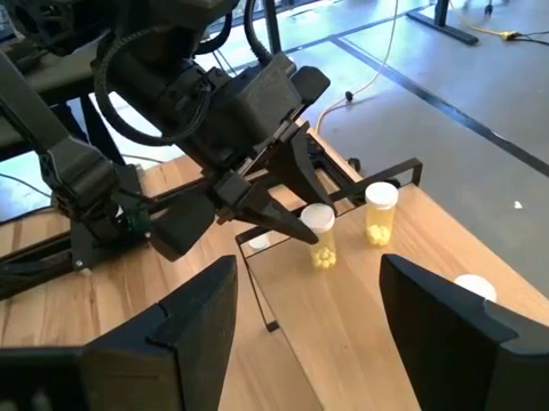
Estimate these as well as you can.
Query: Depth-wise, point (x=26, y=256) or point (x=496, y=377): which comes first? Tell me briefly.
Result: Point (x=496, y=377) is in front.
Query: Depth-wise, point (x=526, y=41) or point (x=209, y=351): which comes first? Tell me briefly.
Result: Point (x=209, y=351) is in front.
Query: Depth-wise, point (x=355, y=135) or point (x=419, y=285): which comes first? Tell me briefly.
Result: Point (x=419, y=285) is in front.
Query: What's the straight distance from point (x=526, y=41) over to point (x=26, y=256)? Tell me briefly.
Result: Estimated: 3128 mm.
